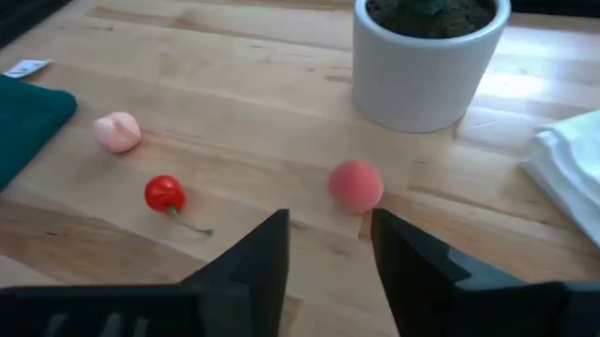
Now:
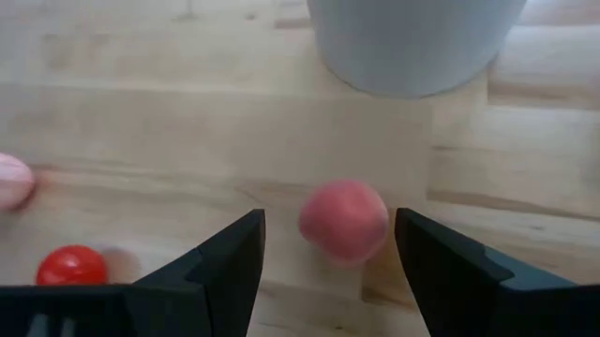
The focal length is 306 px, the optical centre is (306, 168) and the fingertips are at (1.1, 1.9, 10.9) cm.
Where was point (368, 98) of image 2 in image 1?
[379, 128]
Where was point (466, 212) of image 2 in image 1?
[430, 199]
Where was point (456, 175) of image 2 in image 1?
[427, 178]
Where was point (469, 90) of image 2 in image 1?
[441, 134]
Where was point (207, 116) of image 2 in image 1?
[270, 121]
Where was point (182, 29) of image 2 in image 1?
[260, 68]
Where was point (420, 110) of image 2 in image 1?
[410, 140]
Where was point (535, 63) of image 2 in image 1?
[483, 127]
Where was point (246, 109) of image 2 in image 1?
[297, 121]
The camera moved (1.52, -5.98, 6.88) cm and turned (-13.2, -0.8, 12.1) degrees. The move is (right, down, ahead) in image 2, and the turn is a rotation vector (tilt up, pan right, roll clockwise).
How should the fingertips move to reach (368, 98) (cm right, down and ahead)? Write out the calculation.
Same point in image 1: (379, 128)
Lens distortion: small
Corrected for the turn = (379, 128) rotated by (13.2, 0.8, -12.1) degrees = (370, 37)
Disparity in y = 37 - 98 = -61 px
Pixels from centre = 37 - 168 = -131 px
Depth = (focal length * move down - pixels from centre * move ahead) / disparity = (306 * (-5.98) - (-131) * 6.88) / (-61) = (-1829.88 - (-901.28)) / (-61) = -928.6 / (-61) = 15.2 cm
Right of the camera = (x - centre x) * depth / focal length = (368 - 306) * 15.2 / 306 = 3.1 cm
Down from the camera = (y - centre y) * depth / focal length = (98 - 168) * 15.2 / 306 = -3.5 cm
From the fingertips = (right, down, depth) - fingertips = (3.1, -3.5, 15.2) - (1.1, 1.9, 10.9) = (2.0, -5.4, 4.3) cm
Would the fingertips close on that exact spot? no
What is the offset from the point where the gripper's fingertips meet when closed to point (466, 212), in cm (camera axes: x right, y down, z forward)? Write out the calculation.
Same point in image 1: (430, 199)
Lens distortion: small
Corrected for the turn = (430, 199) rotated by (13.2, 0.8, -12.1) degrees = (433, 101)
Disparity in y = 101 - 212 = -111 px
Pixels from centre = 101 - 168 = -67 px
Depth = (focal length * move down - pixels from centre * move ahead) / disparity = (306 * (-5.98) - (-67) * 6.88) / (-111) = (-1829.88 - (-460.96)) / (-111) = -1368.92 / (-111) = 12.3 cm
Right of the camera = (x - centre x) * depth / focal length = (466 - 306) * 12.3 / 306 = 6.4 cm
Down from the camera = (y - centre y) * depth / focal length = (212 - 168) * 12.3 / 306 = 1.8 cm
From the fingertips = (right, down, depth) - fingertips = (6.4, 1.8, 12.3) - (1.1, 1.9, 10.9) = (5.3, -0.1, 1.4) cm
Would the fingertips close on that exact spot? no
